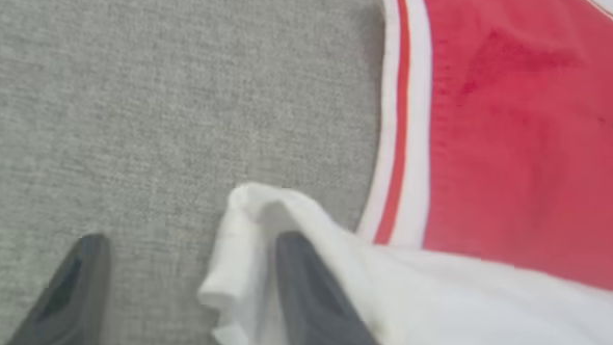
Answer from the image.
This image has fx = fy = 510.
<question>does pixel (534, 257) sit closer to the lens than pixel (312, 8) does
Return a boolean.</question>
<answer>true</answer>
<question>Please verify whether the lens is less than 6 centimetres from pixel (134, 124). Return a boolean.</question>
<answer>false</answer>
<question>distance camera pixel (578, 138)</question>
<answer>About 17.5 centimetres from the camera.</answer>
